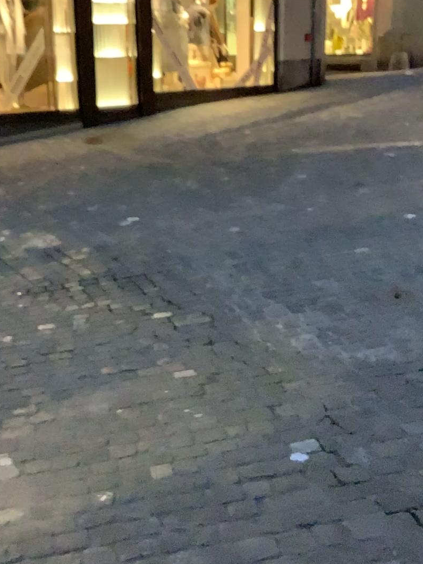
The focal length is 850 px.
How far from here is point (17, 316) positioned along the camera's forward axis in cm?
462

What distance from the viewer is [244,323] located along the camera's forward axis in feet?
13.6

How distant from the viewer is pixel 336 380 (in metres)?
3.41

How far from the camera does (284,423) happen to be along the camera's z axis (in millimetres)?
3072

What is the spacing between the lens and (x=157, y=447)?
297 cm

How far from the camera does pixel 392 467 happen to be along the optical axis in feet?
8.81

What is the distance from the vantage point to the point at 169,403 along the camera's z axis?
132 inches

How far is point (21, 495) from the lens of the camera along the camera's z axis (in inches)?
106
